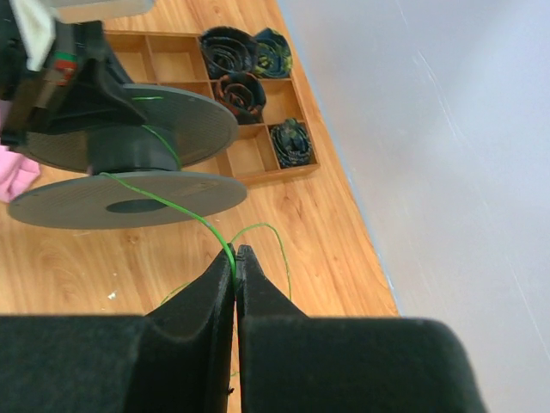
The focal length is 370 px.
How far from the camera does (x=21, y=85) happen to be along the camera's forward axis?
168 mm

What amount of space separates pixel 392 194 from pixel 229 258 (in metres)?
0.602

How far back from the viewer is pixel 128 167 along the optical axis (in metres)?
0.292

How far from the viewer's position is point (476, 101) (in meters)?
0.526

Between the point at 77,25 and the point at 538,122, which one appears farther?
the point at 538,122

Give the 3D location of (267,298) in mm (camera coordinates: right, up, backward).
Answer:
(-2, -22, -89)

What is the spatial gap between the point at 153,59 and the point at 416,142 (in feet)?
1.495

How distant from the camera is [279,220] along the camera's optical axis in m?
0.651

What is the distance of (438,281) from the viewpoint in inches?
25.43

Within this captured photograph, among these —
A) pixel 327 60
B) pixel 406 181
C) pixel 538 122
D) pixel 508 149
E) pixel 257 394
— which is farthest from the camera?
pixel 327 60

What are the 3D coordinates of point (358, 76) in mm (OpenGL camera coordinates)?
(150, 235, -675)

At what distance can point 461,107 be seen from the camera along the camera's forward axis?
54.4cm

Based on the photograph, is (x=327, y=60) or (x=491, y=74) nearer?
(x=491, y=74)

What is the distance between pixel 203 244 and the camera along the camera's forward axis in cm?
57.3

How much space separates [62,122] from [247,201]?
15.84 inches

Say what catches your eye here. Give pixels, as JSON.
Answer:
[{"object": "cable", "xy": [175, 206]}, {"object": "spool", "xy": [124, 203]}]

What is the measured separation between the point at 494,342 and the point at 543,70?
397 millimetres

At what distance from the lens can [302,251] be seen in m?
0.659
